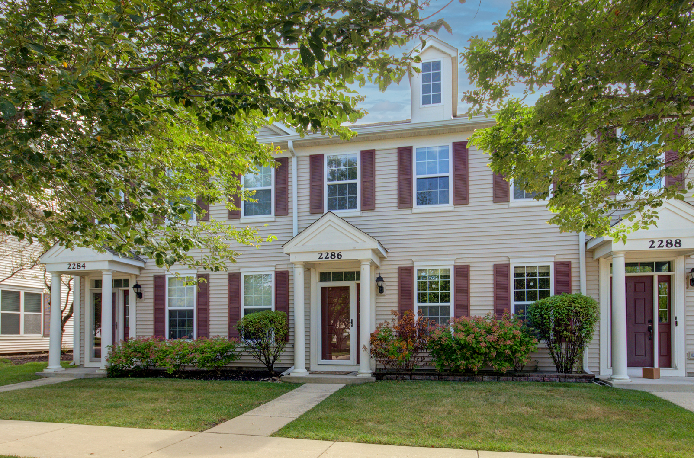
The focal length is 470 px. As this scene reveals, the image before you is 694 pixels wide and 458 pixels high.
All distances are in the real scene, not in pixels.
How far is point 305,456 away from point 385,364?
17.3ft

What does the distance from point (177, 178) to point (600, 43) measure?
20.3 ft

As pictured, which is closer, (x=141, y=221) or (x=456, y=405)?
(x=141, y=221)

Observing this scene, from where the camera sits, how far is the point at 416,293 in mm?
10920

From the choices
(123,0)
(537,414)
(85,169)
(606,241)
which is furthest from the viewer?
(606,241)

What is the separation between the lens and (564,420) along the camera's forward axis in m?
6.38

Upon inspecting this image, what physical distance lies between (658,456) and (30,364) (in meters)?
16.2

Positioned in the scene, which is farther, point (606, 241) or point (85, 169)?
point (606, 241)

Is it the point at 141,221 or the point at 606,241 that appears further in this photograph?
the point at 606,241

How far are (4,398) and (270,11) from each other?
8.64 metres

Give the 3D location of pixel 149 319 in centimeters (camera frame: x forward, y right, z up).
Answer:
(1240, -520, -239)

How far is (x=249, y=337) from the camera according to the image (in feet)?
35.3

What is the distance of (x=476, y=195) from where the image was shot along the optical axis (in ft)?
35.4

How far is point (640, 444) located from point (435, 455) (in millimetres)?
2383

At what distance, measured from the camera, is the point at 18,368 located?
1324 cm

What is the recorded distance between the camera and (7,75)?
3.76 m

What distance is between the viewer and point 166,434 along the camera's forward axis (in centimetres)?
605

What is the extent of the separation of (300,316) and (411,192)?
3.87 meters

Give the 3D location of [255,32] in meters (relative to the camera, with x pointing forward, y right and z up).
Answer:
(4.88, -0.94, 2.04)

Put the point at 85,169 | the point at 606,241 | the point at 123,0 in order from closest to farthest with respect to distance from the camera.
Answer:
the point at 123,0, the point at 85,169, the point at 606,241

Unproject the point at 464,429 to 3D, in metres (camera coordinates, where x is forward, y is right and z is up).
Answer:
(6.01, 1.49, -2.54)

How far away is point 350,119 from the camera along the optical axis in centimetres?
515

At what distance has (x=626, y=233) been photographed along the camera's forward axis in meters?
7.80
